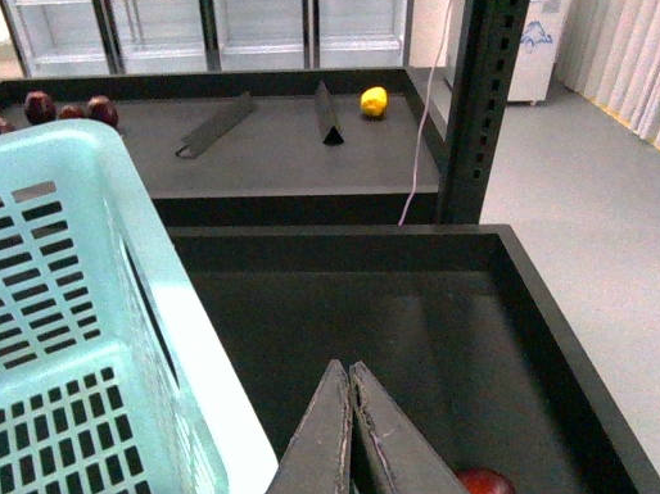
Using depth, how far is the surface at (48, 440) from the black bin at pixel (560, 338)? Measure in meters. 0.533 m
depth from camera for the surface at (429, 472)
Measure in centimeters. 6.8 cm
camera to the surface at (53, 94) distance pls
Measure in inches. 57.2 in
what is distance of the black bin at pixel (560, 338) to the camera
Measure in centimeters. 59.9 cm
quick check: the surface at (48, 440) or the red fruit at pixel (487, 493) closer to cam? The surface at (48, 440)
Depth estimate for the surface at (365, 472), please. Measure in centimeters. 7.9 cm
